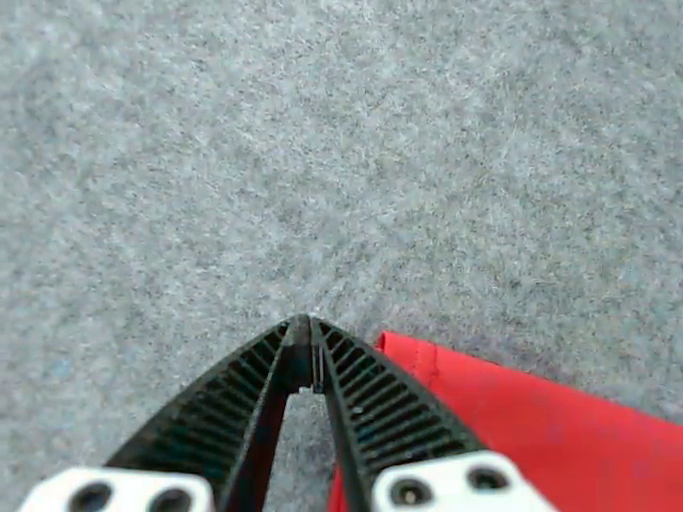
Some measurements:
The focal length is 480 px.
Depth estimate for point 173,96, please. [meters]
0.180 meters.
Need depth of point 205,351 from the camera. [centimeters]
16.0 centimeters.
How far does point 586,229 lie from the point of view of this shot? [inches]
7.4 inches.
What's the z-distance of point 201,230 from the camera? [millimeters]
170 millimeters.
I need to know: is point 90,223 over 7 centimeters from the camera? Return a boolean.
True
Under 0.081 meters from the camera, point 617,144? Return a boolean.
False
